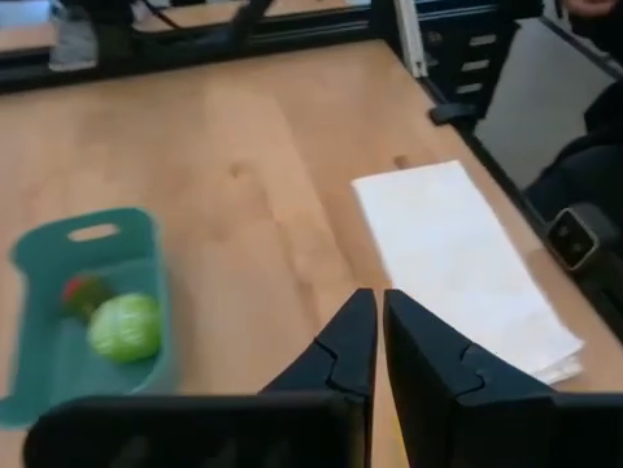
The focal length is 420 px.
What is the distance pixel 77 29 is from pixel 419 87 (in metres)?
0.448

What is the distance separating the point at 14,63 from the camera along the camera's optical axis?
0.566 m

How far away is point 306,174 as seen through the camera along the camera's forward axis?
44.3cm

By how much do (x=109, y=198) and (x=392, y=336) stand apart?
16.00 inches

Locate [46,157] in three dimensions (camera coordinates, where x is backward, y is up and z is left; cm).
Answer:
(-47.0, 8.1, 28.3)

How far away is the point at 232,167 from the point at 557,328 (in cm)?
34.1

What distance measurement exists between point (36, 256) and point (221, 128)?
237 millimetres

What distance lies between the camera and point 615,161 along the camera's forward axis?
66.2 cm

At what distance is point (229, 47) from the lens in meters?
0.579

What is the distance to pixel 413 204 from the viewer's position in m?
0.406

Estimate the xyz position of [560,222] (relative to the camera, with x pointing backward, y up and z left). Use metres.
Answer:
(-0.352, 0.010, -0.218)

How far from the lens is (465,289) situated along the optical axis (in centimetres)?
34.3

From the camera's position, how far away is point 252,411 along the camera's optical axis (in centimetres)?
3.5

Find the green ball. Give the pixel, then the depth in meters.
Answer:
(123, 329), 0.297 meters

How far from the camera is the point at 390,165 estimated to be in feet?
1.474

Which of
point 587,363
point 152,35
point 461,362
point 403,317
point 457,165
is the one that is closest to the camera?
point 461,362

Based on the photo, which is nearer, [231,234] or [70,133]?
[231,234]

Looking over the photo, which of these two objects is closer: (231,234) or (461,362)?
(461,362)
